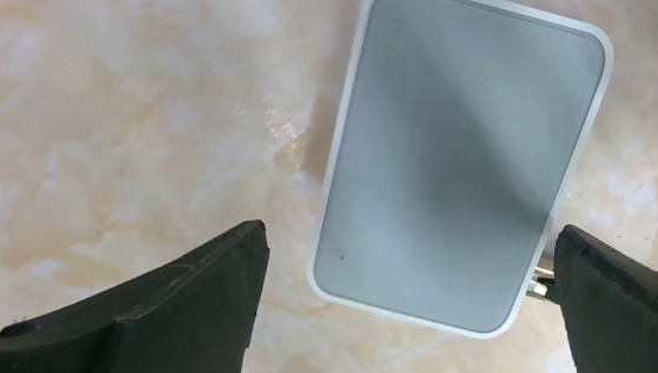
[request] Please tell me the depth of the small white flat box @ (x=464, y=154) as seen from the camera. Answer in centimetres. No need to be exact.
[reply] 14cm.
[request] Work out how far the small white flat box @ (x=464, y=154) is from pixel (x=455, y=120). Answer in centimetres. No need to be exact.
[reply] 1cm.
[request] Based on this photo, what's the distance between pixel (x=221, y=140) and pixel (x=4, y=293) (centimetres)? No need to be exact.
[reply] 12cm.
[request] How far away from the viewer does pixel (x=408, y=297) sit (centimetres)? No need to be exact.
[reply] 16cm.
[request] Say which is nearer to the lens: pixel (x=1, y=246) or pixel (x=221, y=140).
[reply] Pixel (x=221, y=140).
[request] Which is the far one, pixel (x=459, y=31) or pixel (x=57, y=227)?
[reply] Pixel (x=57, y=227).
[request] Pixel (x=4, y=293) — depth (centimetres)? No need to be exact.
[reply] 23cm.
